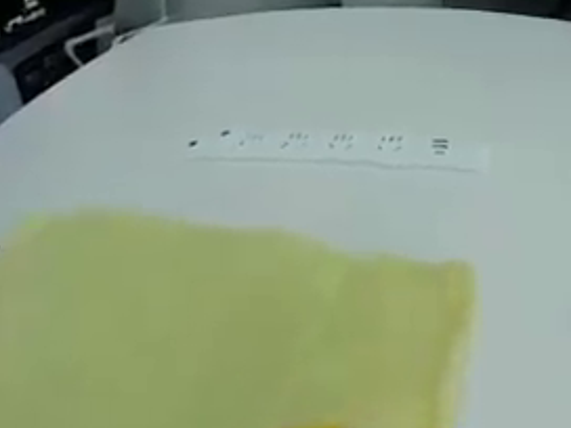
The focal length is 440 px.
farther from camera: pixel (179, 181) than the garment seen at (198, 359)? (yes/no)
Yes
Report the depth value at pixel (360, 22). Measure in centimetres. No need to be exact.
72cm
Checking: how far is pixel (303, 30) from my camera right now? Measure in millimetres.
722mm
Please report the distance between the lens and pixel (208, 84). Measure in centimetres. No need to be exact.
56cm
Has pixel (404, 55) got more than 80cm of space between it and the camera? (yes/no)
No
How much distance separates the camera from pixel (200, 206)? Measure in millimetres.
331mm
